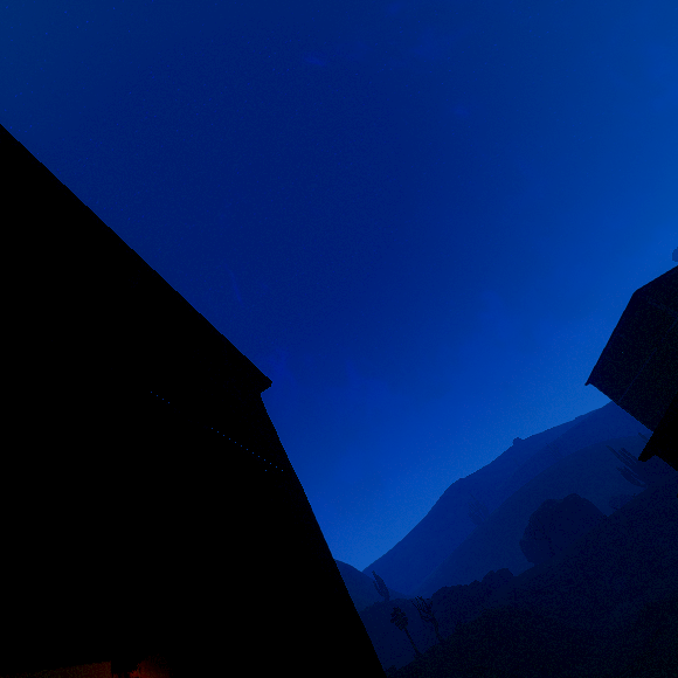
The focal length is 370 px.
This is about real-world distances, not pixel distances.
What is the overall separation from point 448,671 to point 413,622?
29258 millimetres

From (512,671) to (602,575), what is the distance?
17850 mm

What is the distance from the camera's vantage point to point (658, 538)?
102 ft

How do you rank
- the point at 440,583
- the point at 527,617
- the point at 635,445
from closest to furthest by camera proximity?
the point at 527,617
the point at 635,445
the point at 440,583

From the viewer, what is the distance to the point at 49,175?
145 inches

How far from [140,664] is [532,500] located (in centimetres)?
7942

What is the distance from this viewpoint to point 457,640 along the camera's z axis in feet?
80.4

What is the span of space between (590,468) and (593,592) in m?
40.0

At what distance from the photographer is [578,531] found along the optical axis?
43.1m

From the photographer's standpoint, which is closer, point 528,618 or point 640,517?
point 528,618

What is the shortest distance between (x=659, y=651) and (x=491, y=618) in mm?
12271

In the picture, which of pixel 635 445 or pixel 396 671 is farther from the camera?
pixel 635 445

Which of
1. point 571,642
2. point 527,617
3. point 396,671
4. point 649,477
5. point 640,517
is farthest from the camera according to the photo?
point 649,477

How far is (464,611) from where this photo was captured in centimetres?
3687

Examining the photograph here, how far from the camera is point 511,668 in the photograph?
20396mm

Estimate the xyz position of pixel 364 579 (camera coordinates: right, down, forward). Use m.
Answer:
(5.01, 47.39, 71.54)

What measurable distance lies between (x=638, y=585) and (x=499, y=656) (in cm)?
1631

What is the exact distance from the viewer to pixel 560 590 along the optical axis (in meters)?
33.0

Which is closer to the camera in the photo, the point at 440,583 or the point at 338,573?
the point at 338,573

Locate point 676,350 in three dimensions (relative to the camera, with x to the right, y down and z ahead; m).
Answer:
(16.80, 0.62, 18.37)

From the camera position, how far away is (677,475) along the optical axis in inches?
1400

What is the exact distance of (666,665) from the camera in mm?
14698

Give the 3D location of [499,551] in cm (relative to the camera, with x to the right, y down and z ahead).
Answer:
(2934, 3888, 6628)
